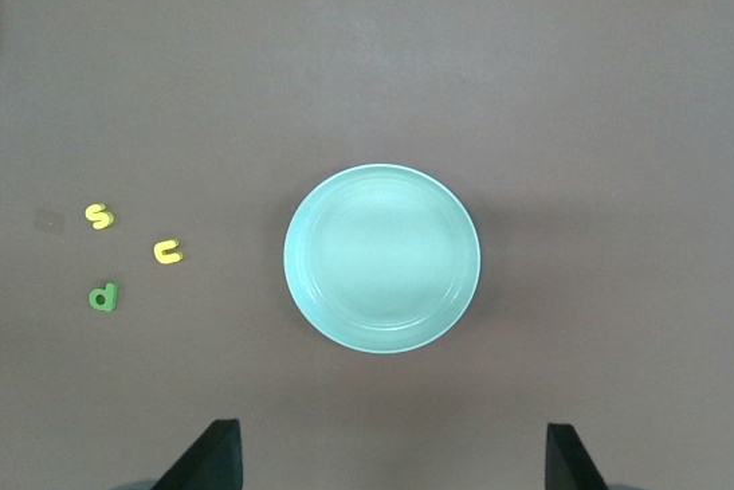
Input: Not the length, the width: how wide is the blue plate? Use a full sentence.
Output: The true width of the blue plate is 19.8 centimeters.
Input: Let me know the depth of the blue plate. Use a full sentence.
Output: The distance between the lens and the blue plate is 54.5 centimeters.
